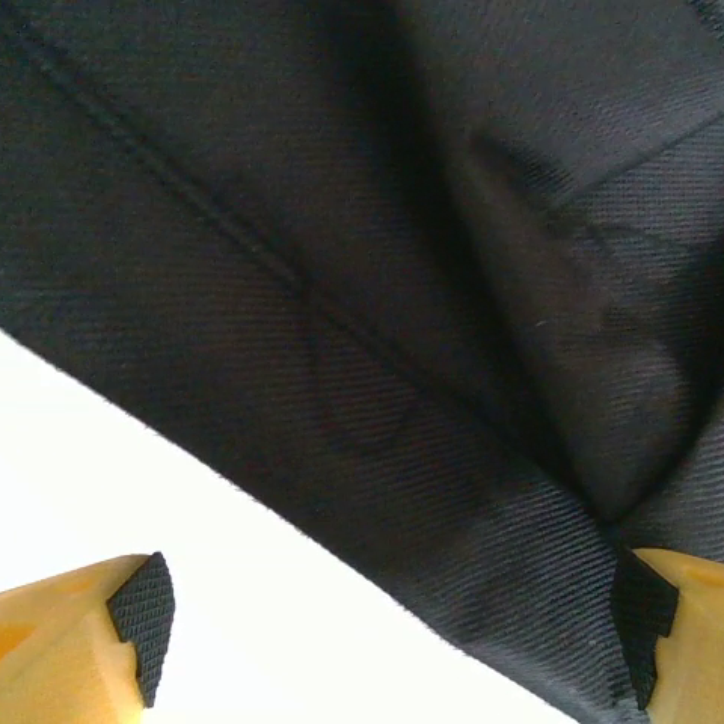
What left-right and up-down translation of the end effector aligns it with the black fabric at [487, 282], leaving depth alone? Roughly is fine. -> Right: 1 centimetre and up: 4 centimetres.
